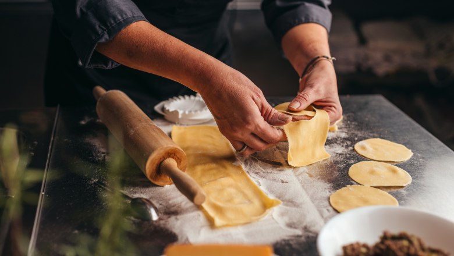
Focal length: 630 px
To fit around the wooden rolling pin near (145, 143), the fingers should spread 65 mm.
Depth-wise, of the sleeve cuff near (300, 18) and the pasta dough near (220, 177), the nearer is the pasta dough.
